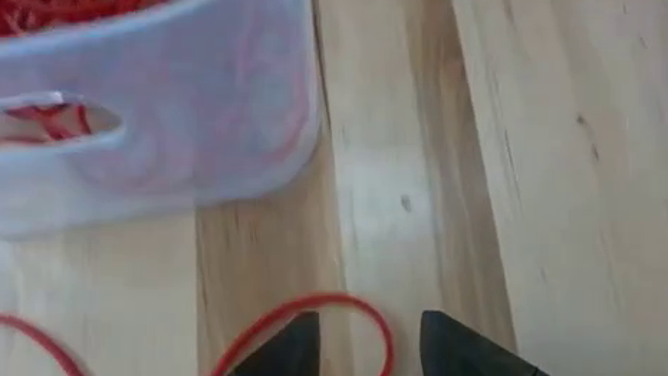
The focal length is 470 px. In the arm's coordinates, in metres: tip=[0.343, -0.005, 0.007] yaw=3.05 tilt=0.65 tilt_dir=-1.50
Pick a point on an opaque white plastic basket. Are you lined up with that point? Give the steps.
Opaque white plastic basket: at (194, 65)
Going straight down, the gripper lands at: (379, 342)
Error right in the picture ~ -0.027 m
Error up in the picture ~ 0.040 m
Picture right, in the arm's axes = (cos(yaw), sin(yaw)) = (cos(3.05), sin(3.05)) = (-0.996, 0.091)
Picture up, in the arm's axes = (-sin(yaw), cos(yaw)) = (-0.091, -0.996)
Move = error right * picture right + error up * picture up = -0.027 * (-0.996, 0.091) + 0.040 * (-0.091, -0.996) = (0.023, -0.042) m
Target = tip + move = (0.343, -0.005) + (0.023, -0.042) = (0.366, -0.047) m
Length of the move = sqrt(0.023**2 + (-0.042)**2) = 0.048 m
Lined up (within 0.02 m)? 0.048 >= 0.02, so no
